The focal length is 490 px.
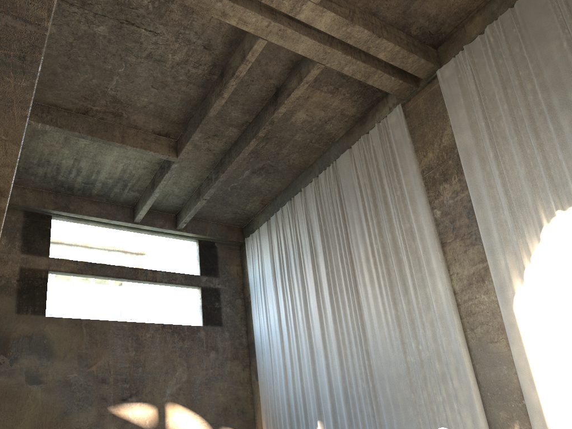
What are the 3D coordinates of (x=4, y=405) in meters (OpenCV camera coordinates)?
(-7.01, 4.72, 11.81)

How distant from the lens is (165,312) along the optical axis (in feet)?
136

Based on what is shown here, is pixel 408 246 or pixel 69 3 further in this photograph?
pixel 408 246

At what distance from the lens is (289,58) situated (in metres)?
11.4

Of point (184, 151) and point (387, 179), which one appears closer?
point (387, 179)

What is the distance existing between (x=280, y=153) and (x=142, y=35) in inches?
203

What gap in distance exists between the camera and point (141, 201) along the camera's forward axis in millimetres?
15400

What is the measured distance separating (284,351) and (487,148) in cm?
798

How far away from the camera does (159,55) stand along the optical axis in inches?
431

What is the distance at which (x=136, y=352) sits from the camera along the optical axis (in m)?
14.2

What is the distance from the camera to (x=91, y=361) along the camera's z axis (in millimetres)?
13404

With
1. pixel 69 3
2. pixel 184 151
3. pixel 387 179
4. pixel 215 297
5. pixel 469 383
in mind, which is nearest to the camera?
pixel 469 383

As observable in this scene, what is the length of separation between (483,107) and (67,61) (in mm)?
8503

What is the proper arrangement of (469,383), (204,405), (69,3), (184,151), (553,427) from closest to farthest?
(553,427) → (469,383) → (69,3) → (184,151) → (204,405)

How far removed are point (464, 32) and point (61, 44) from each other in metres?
8.32

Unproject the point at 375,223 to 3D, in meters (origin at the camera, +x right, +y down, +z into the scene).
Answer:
(2.14, 0.22, 11.95)

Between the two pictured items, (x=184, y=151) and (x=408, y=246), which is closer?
(x=408, y=246)

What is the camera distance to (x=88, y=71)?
36.4ft

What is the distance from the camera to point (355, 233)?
12556mm

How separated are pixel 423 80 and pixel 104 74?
710 cm

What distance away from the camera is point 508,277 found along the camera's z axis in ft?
28.7

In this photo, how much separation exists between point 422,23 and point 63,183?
34.0ft

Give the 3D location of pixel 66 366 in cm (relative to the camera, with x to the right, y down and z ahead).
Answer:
(-596, 411, 1299)
